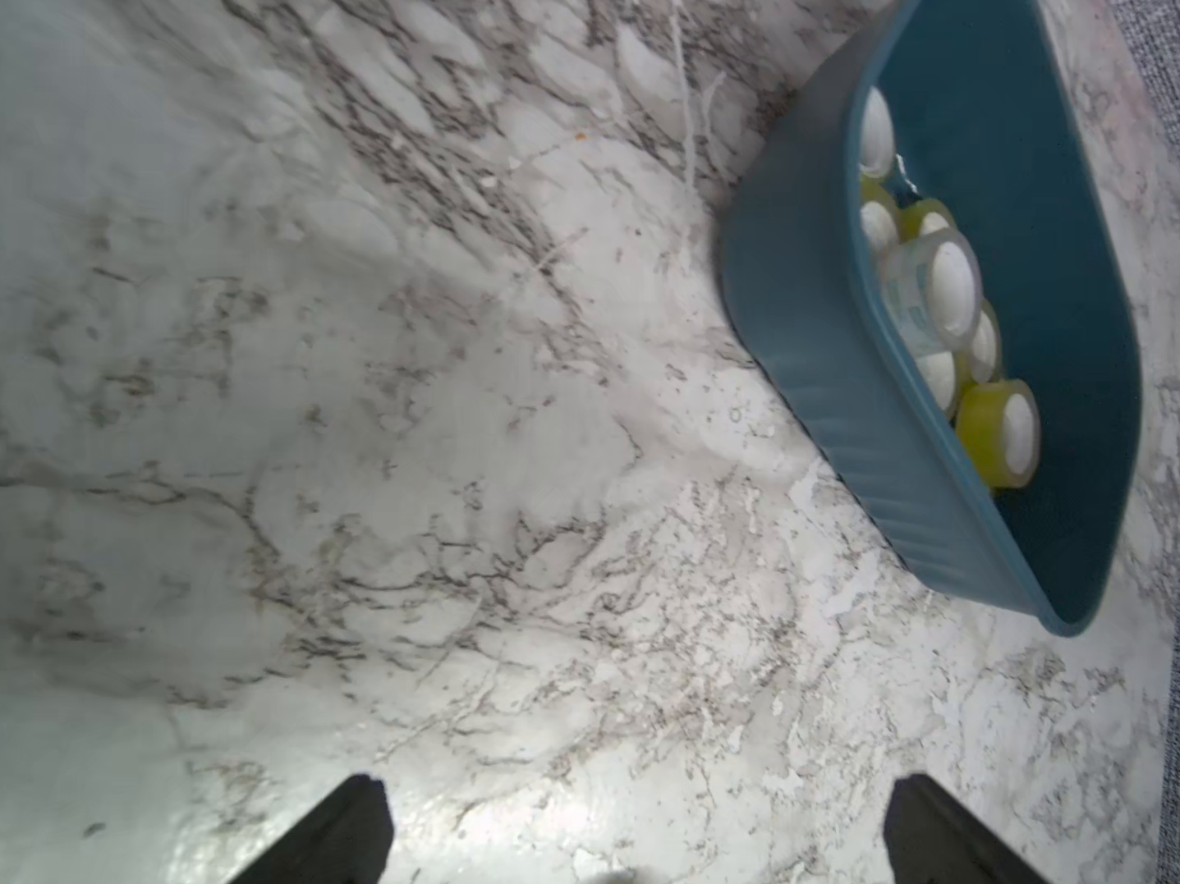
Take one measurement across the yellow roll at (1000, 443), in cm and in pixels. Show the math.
Actual size ≈ 4.6 cm
Edge pixels: (992, 382), (1006, 487)
Size in pixels = √((1006 − 992)² + (487 − 382)²) = 106 px
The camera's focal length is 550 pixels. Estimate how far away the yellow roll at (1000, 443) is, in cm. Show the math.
Distance from the camera = focal length × actual size ÷ size in pixels = 550 × 4.6 ÷ 106 = 23.9 cm
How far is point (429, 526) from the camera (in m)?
0.144
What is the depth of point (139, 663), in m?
0.113
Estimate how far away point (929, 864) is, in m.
0.079
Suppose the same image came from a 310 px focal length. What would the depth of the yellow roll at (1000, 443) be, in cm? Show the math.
Distance from the camera = focal length × actual size ÷ size in pixels = 310 × 4.6 ÷ 106 = 13.5 cm
